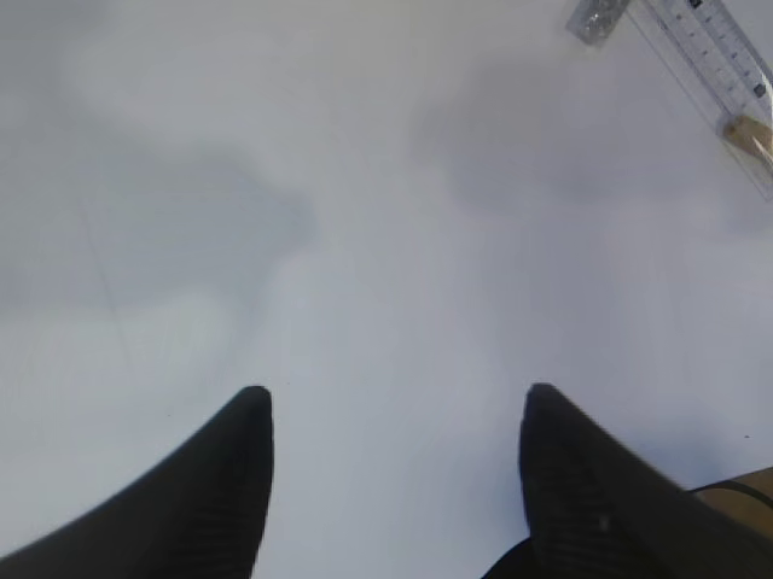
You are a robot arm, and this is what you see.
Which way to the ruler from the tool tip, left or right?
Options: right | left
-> right
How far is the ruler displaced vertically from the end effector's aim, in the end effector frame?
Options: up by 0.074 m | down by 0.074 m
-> up by 0.074 m
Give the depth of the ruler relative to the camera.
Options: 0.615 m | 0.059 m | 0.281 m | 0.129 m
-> 0.281 m
